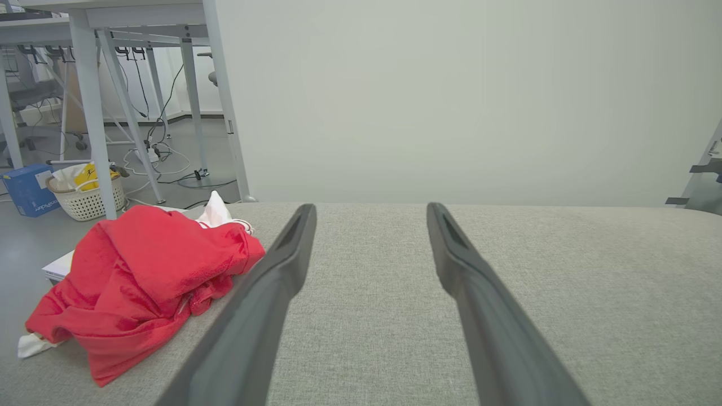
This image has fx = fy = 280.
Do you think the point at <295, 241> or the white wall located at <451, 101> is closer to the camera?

That would be the point at <295, 241>.

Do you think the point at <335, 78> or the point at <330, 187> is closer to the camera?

That would be the point at <335, 78>.

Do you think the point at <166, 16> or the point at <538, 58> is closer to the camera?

That would be the point at <538, 58>.

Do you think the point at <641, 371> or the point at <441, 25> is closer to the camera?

That would be the point at <641, 371>.

